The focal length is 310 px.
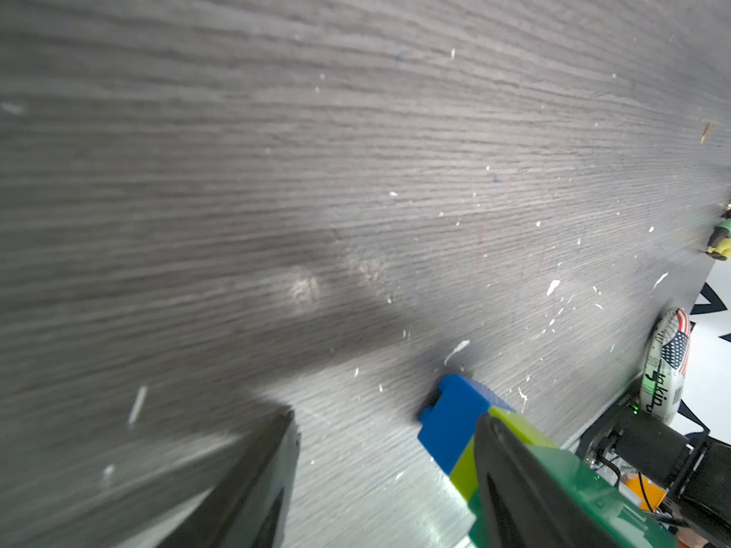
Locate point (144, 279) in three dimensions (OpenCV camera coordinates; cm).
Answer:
(-4.4, 0.1, 6.4)

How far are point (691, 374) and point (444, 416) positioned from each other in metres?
0.72

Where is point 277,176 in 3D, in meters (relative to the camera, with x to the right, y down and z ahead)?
(-0.020, -0.021, 0.069)

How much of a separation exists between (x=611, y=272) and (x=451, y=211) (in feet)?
0.59

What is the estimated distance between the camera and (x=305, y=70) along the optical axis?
64 mm

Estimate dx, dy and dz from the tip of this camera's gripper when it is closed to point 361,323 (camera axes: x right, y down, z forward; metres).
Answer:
(-0.006, -0.033, 0.003)

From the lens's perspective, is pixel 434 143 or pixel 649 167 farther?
pixel 649 167

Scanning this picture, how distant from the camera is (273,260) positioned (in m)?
0.08

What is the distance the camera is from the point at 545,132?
4.47 inches

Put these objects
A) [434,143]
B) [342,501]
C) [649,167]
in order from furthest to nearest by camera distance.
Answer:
[649,167] → [342,501] → [434,143]

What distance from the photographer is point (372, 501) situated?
0.470ft

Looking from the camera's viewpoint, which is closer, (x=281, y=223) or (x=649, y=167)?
(x=281, y=223)

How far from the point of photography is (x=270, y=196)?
0.07 metres

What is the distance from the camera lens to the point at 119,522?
81mm

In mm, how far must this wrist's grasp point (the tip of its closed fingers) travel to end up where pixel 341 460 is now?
33

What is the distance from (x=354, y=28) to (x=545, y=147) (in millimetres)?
90

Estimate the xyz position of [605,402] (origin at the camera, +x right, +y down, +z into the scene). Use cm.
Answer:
(28.0, 14.0, 34.8)

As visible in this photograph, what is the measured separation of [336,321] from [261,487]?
43 mm

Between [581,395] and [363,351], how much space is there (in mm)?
282

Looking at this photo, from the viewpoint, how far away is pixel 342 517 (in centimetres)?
13.5

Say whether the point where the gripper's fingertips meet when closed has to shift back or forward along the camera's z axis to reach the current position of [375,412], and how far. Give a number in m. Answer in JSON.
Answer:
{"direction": "forward", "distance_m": 0.024}

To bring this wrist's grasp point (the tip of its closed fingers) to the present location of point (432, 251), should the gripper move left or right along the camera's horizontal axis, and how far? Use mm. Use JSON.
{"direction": "right", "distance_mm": 19}

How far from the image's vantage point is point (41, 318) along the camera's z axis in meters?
0.06

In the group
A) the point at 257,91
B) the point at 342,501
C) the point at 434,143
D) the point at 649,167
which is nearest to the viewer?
the point at 257,91

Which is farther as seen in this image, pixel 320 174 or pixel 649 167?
pixel 649 167

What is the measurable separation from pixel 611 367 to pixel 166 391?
1.273 ft

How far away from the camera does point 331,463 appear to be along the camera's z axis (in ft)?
0.39
